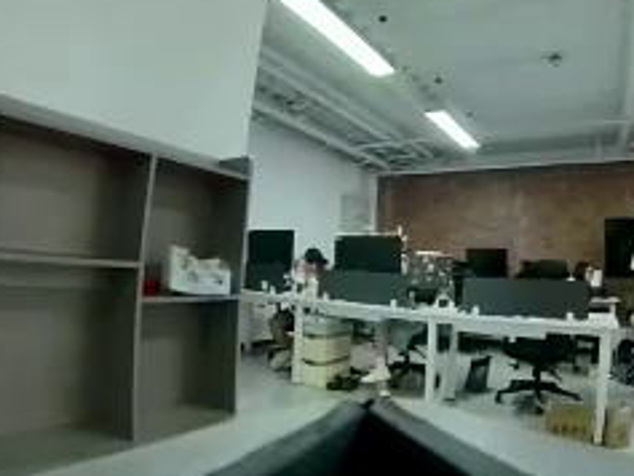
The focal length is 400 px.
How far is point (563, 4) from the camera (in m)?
2.502
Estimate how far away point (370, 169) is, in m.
5.443
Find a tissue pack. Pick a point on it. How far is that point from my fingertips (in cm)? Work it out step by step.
Where the fingertips would meet: pixel (398, 398), depth ≈ 11.0 cm
Tissue pack: pixel (196, 274), depth ≈ 79.8 cm
Ahead = object depth - fingertip depth = 79.8 - 11.0 = 68.8 cm
Right of the fingertips ≈ -37.0 cm
Down from the fingertips ≈ 7.3 cm
Total distance = √(ahead² + right² + down²) = √(68.8² + (-37.0)² + 7.3²) = 78.5 cm
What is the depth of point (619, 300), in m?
4.155
